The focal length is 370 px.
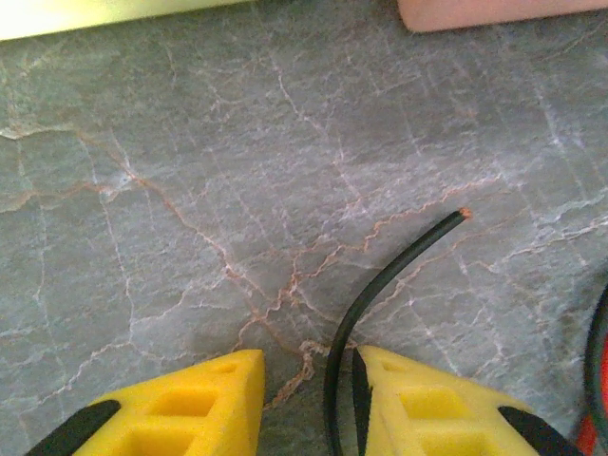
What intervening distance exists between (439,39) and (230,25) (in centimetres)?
5.7

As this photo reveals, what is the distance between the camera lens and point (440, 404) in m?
0.071

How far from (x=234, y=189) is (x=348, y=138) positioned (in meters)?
0.033

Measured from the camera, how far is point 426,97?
0.100 metres

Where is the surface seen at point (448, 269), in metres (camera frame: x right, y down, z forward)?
(0.039, 0.011, 0.097)

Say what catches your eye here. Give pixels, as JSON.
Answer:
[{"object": "black cable", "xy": [411, 254]}]

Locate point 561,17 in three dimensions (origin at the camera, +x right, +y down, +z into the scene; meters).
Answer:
(0.072, -0.058, 0.102)

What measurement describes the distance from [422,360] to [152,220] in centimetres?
7.9

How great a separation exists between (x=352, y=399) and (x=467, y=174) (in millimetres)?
66

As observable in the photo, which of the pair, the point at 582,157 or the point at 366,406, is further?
the point at 582,157

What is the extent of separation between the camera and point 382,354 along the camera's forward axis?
0.278 feet

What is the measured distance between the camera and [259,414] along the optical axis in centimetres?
9.3

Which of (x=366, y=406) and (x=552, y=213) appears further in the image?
(x=552, y=213)

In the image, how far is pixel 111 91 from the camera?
0.328 ft

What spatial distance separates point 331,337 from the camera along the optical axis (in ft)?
0.314

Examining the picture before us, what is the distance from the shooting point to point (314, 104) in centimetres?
10.0

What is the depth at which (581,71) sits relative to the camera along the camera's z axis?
3.96 inches
